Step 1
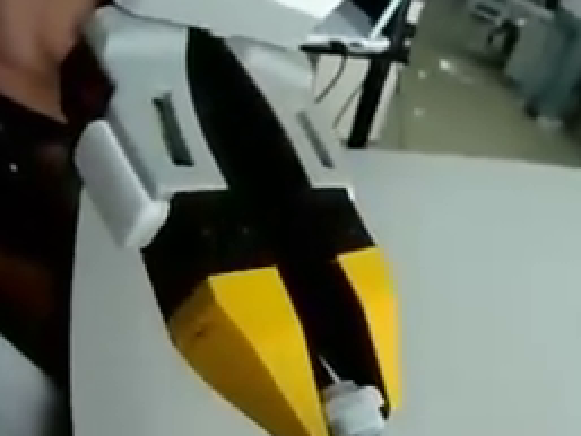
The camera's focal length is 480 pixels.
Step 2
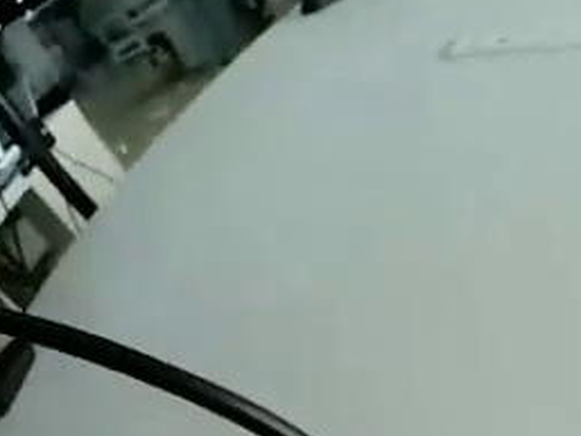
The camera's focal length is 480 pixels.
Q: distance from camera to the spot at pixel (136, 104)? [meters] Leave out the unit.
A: 4.137
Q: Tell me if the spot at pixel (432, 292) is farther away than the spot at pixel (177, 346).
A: No.
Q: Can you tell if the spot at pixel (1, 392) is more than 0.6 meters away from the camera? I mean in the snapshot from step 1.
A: No.
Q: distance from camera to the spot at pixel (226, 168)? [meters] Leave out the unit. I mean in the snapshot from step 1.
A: 0.134
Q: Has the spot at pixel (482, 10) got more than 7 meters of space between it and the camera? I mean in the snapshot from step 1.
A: No.
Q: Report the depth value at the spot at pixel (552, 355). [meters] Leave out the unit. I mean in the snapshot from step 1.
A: 0.389
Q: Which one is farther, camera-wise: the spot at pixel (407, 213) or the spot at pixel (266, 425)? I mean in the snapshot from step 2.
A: spot at pixel (407, 213)
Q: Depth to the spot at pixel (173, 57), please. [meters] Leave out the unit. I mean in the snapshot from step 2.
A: 4.185
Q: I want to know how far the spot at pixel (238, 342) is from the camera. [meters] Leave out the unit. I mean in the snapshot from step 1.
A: 0.103
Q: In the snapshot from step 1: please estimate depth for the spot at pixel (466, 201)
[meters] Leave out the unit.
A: 0.582
